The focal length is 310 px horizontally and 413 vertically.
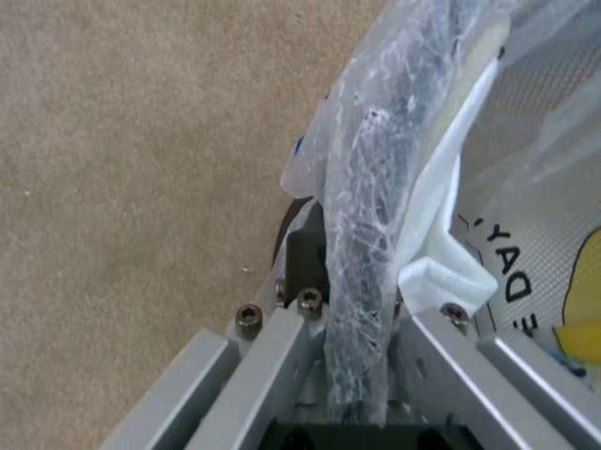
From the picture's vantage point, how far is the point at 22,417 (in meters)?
0.30

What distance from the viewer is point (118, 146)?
37.5 cm

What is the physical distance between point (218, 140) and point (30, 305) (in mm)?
246

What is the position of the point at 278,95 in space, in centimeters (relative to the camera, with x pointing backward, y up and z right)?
(-43.2, 14.1, -3.0)

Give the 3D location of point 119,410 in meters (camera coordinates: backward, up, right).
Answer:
(-0.314, -0.144, -0.189)

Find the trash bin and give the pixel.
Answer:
(375, 206)

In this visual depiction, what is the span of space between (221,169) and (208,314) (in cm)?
13.8

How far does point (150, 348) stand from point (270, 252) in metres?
0.16

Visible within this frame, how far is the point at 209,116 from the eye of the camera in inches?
15.97

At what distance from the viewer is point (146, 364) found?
32.9 cm

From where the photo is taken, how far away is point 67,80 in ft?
1.25

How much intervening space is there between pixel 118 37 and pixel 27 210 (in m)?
0.20

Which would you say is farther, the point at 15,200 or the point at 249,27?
the point at 249,27

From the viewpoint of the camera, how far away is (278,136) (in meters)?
0.42

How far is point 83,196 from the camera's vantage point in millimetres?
355

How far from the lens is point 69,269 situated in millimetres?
335
